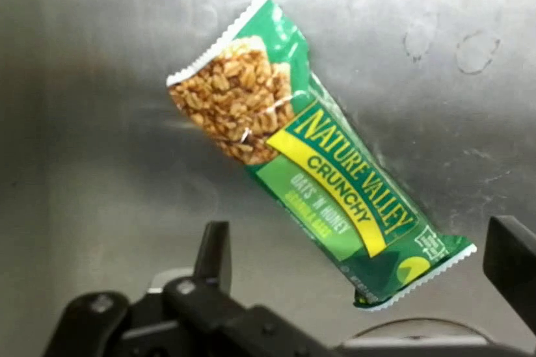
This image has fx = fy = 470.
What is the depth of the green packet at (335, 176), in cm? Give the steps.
Physical size ≈ 12.9 cm
Endpoints: (215, 42), (428, 279)
Apparent size = √((428 - 215)² + (279 - 42)²) = 319 px
Distance from the camera = focal length × physical size / apparent size = 470 × 12.9 / 319 = 19.0 cm
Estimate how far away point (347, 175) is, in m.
0.178
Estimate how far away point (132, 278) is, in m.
0.216
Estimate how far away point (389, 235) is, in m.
0.190
